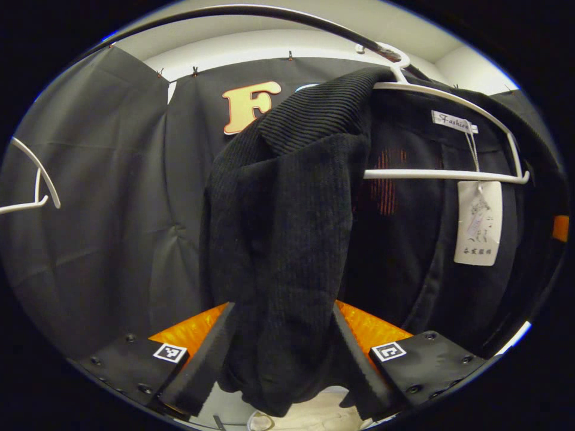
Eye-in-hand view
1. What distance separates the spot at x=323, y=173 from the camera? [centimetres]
10.0 cm.
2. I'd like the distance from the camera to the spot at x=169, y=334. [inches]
2.9 in.
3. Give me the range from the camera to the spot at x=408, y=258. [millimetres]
123 mm.
